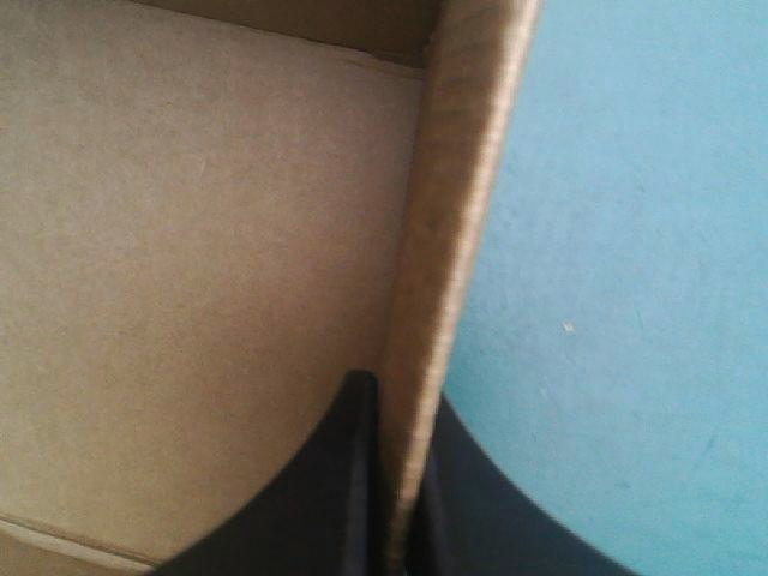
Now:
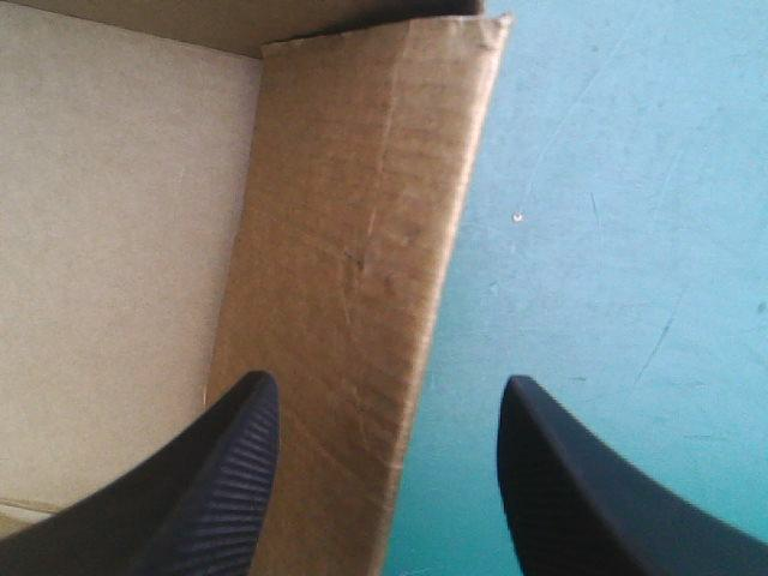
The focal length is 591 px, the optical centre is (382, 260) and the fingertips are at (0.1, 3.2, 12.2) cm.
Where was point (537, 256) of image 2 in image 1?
[584, 363]
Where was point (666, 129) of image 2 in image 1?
[709, 259]
